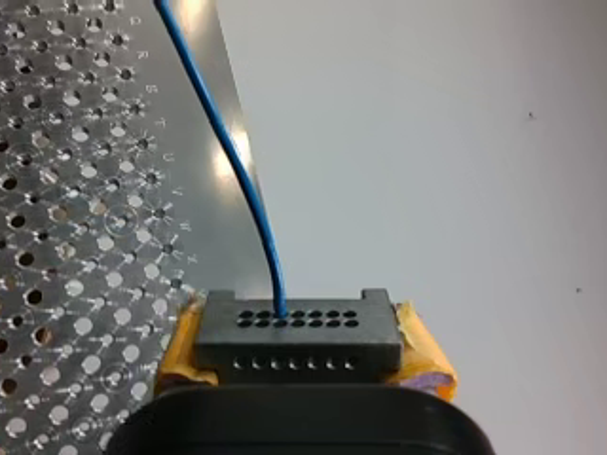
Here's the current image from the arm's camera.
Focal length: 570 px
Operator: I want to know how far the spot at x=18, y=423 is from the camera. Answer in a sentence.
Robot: I'd say 27.4 cm.
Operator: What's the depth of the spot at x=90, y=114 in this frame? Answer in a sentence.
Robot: It's 31.2 cm away.
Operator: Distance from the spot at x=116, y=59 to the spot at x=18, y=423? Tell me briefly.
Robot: Estimated: 19.9 cm.
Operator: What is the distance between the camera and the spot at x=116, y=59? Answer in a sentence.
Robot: That's 32.1 cm.
